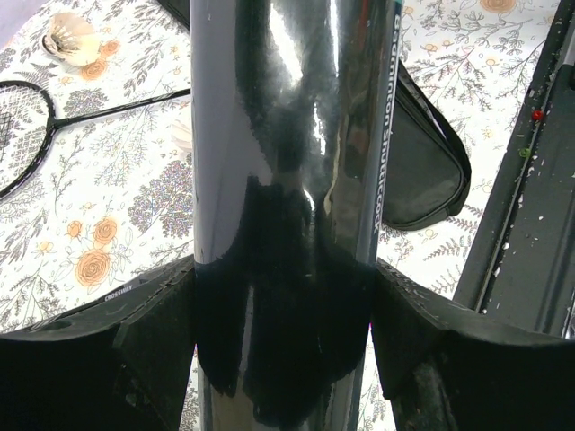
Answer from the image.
1. What's the distance from my viewpoint to point [173, 303]?
approx. 11 centimetres
2. What's the distance from my viewpoint to point [466, 279]?
approx. 31 centimetres
3. What's the distance from my viewpoint to point [446, 66]?
approx. 40 centimetres
4. What's the distance from my viewpoint to point [176, 93]?
approx. 44 centimetres
5. What's the distance from my viewpoint to point [40, 111]?
approx. 47 centimetres
